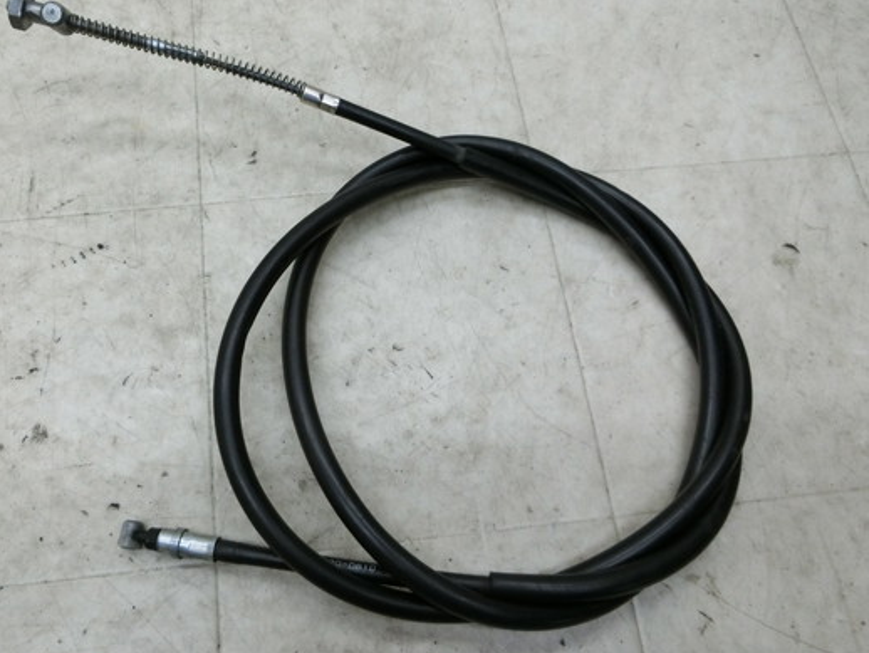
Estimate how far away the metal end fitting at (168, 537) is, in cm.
26.3
